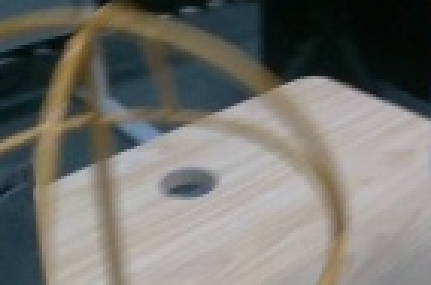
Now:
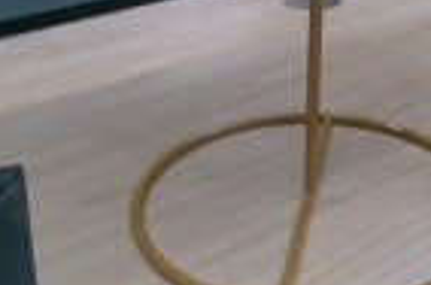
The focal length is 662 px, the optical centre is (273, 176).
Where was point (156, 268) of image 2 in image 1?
out of view
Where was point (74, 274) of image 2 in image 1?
out of view
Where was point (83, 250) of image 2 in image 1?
out of view
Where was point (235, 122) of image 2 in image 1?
out of view
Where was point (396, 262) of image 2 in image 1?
out of view
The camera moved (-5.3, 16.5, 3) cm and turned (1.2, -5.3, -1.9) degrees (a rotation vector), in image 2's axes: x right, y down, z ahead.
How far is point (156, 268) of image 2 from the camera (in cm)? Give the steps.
Match in image 1: out of view, so can't triangulate
Depth by eye ≈ 25.9 cm
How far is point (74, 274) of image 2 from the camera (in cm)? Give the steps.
Match in image 1: out of view, so can't triangulate
Depth by eye ≈ 25.9 cm
